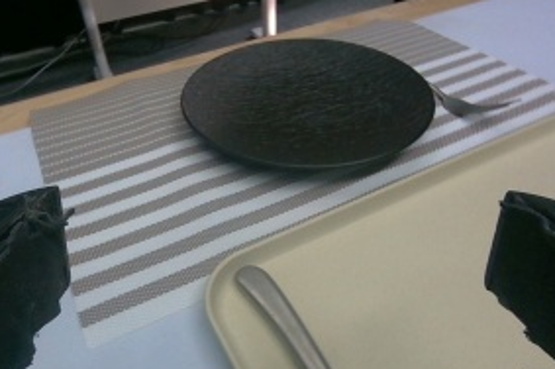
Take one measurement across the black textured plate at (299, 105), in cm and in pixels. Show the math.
True size ≈ 20.2 cm
Edges: (181, 104), (432, 104)
Apparent size = 432 - 181 = 251 px
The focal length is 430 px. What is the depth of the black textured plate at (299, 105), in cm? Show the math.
Distance = focal length × true size / apparent size = 430 × 20.2 / 251 = 34.6 cm
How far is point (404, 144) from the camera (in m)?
0.300
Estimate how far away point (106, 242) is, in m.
0.276
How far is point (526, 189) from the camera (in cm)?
28.8
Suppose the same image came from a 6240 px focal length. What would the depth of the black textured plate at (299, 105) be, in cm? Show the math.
Distance = focal length × true size / apparent size = 6240 × 20.2 / 251 = 502.2 cm
